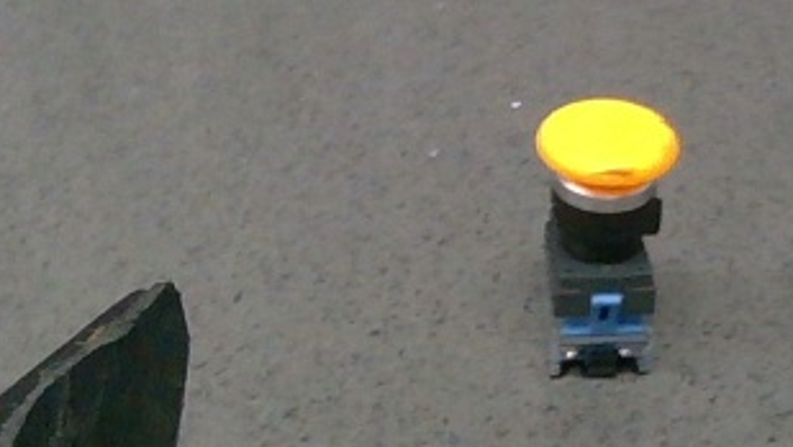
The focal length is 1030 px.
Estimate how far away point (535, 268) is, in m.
0.339
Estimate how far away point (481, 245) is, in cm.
34.9
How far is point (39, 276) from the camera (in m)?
0.332
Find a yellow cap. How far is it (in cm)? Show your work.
Location: (596, 142)
Edge pixels: (537, 145), (678, 145)
Apparent size = 678 - 537 = 141 px
Real size ≈ 3.7 cm
Depth = focal length · real size / apparent size = 1030 · 3.7 / 141 = 27.0 cm
